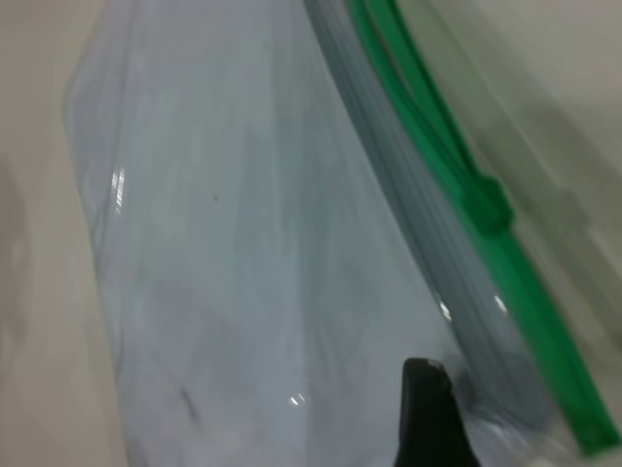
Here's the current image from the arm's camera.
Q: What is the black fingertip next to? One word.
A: Bag
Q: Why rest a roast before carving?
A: So it keeps its juices
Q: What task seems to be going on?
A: Opening or closing a zip bag
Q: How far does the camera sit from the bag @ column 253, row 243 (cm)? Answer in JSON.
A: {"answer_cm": 22.9}
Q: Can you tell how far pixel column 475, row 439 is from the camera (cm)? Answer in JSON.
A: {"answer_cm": 15.2}
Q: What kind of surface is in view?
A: A plain, pale surface
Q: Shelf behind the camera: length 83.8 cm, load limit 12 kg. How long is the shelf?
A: The shelf is 83.8 cm long.
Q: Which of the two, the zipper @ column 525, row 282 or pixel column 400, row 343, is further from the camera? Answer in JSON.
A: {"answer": "pixel column 400, row 343"}
